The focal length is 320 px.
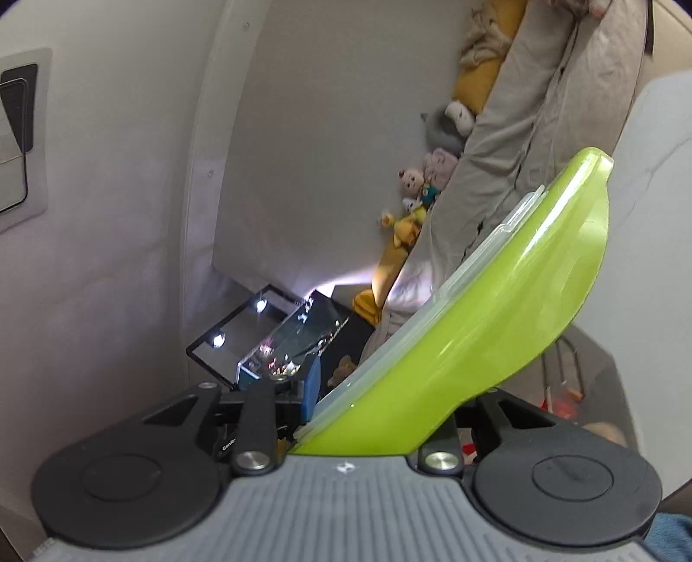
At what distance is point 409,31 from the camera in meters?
1.389

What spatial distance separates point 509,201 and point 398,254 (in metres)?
0.897

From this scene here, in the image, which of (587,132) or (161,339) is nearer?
(587,132)

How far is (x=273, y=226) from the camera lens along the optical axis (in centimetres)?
248.9

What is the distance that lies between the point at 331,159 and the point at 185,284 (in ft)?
6.274

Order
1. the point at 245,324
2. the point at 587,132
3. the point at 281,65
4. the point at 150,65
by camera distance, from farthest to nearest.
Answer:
the point at 245,324
the point at 281,65
the point at 150,65
the point at 587,132

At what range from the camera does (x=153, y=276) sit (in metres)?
2.499

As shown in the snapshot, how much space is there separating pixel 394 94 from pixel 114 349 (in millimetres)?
3167

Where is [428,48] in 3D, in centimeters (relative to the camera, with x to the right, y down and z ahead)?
(46.6, -142.3, 140.2)

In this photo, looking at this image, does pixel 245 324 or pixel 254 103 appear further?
pixel 245 324

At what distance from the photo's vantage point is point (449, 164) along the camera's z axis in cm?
162.7

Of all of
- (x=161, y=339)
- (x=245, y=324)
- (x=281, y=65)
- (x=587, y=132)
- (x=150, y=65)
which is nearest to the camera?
(x=587, y=132)

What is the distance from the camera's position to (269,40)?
1742 mm

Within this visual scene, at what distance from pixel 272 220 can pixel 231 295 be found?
4.062 ft

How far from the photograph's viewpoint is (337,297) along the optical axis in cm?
253.9

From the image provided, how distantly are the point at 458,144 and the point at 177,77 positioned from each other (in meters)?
1.829

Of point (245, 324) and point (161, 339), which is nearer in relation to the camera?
point (245, 324)

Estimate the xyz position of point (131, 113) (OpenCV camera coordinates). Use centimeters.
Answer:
(-136.4, -114.5, 143.5)

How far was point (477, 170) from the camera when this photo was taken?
147.7 centimetres

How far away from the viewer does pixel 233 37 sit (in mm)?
1599

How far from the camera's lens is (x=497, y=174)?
142.0 cm

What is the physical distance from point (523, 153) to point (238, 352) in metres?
2.259

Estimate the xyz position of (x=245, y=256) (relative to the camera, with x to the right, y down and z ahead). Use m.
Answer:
(-0.933, -0.354, 2.798)
